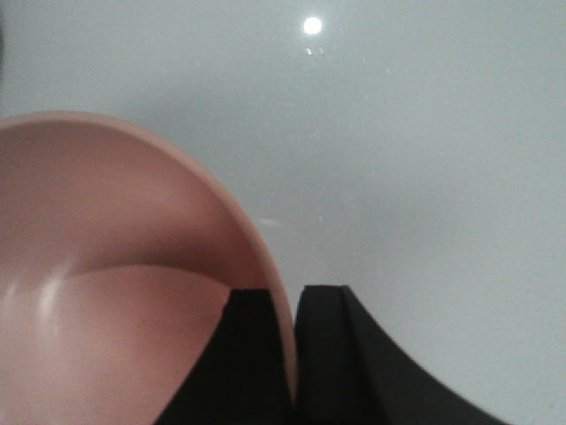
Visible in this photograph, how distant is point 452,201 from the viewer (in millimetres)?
225

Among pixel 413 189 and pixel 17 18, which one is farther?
pixel 17 18

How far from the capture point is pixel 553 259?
0.21 metres

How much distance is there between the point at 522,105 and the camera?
228mm

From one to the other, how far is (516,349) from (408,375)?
164 millimetres

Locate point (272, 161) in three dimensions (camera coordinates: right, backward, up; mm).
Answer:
(-8, -243, 23)

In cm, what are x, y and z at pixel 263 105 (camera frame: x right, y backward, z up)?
(-1.3, -24.9, 5.6)

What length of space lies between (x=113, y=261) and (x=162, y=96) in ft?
0.43

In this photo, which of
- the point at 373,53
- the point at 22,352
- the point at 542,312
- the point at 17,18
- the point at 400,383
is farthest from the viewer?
the point at 17,18

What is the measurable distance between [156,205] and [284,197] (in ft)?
0.32

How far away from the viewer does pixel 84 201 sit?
0.484ft

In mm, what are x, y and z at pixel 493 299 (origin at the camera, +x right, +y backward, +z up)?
(102, -215, -47)

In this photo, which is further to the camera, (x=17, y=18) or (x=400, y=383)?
(x=17, y=18)

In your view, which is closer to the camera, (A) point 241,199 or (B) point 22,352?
(B) point 22,352

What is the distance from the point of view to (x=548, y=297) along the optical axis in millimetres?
212

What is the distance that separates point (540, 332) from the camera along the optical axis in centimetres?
21.0

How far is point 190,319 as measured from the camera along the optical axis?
0.16m

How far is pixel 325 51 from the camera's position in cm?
24.9

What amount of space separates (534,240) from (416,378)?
17.2 cm

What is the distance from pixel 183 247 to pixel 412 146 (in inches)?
5.38

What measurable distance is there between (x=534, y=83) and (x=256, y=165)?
0.15 m

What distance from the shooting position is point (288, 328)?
0.10m

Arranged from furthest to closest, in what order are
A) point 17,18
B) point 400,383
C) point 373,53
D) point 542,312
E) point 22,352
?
1. point 17,18
2. point 373,53
3. point 542,312
4. point 22,352
5. point 400,383
